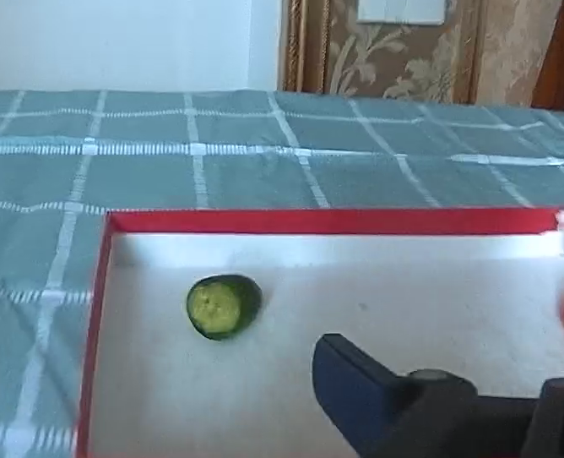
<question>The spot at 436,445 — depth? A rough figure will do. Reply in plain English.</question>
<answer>In camera coordinates, the spot at 436,445 has a depth of 8 centimeters.</answer>
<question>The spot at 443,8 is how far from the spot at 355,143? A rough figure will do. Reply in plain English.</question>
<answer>The spot at 443,8 lies at a distance from the spot at 355,143 of about 53 centimeters.</answer>
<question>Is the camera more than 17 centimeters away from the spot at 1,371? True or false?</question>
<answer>True.</answer>
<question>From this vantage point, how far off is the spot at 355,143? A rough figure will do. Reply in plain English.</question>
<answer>The camera sees the spot at 355,143 at a depth of 58 centimeters.</answer>
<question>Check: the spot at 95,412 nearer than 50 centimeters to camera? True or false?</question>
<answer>True.</answer>
